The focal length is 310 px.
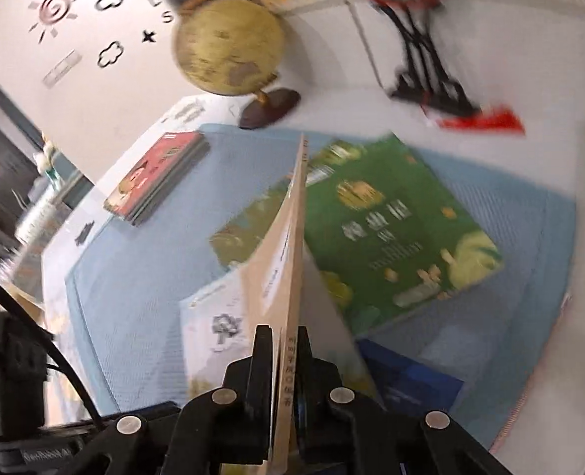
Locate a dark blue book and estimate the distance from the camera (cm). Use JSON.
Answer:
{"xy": [412, 382], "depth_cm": 18.9}

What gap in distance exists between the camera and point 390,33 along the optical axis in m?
0.38

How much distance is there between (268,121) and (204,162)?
0.463 feet

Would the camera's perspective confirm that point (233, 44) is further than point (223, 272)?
Yes

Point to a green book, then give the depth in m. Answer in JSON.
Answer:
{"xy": [392, 233], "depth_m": 0.273}

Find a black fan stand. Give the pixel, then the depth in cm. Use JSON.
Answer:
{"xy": [422, 54], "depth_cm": 34.1}

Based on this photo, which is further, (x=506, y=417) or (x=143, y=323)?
(x=143, y=323)

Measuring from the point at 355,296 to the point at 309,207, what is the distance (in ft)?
0.41

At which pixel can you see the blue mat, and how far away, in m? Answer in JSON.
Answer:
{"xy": [134, 283], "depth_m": 0.418}

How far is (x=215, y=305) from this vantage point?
0.32m

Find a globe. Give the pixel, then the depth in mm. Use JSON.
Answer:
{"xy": [231, 49], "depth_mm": 403}

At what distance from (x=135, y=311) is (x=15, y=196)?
507.0 centimetres

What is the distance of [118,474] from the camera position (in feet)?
0.13

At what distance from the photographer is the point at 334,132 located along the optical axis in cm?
44.6

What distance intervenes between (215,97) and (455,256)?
0.83 meters

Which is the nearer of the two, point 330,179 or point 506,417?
point 506,417

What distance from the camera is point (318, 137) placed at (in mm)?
448

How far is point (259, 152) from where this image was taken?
0.48m

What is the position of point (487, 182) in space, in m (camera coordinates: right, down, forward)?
(0.205, -0.061, 0.272)

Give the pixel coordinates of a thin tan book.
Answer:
(290, 253)

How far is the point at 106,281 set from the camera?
0.46 m

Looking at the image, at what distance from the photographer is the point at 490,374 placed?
17.1 centimetres

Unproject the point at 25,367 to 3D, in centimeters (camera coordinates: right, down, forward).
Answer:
(-19.2, 9.1, 14.2)
